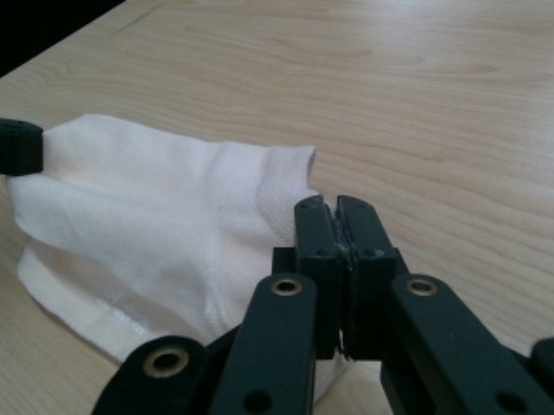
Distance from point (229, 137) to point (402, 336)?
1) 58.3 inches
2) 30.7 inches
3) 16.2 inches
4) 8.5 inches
4
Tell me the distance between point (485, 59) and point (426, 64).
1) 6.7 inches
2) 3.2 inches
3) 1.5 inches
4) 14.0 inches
3
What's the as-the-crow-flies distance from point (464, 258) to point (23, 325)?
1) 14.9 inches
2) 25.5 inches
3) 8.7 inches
3
